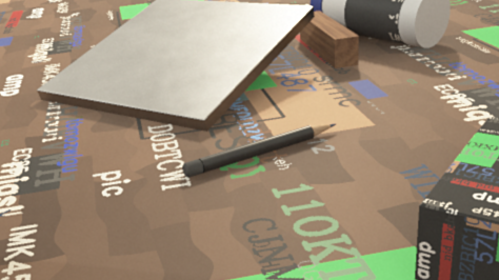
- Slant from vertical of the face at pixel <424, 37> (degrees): 0 degrees
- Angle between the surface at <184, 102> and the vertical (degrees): 78 degrees
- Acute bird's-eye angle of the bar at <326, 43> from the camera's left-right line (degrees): 77 degrees
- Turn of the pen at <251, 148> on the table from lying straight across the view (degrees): 30 degrees
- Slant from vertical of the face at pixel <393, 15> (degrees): 12 degrees
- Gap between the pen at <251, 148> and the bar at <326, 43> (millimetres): 117 millimetres
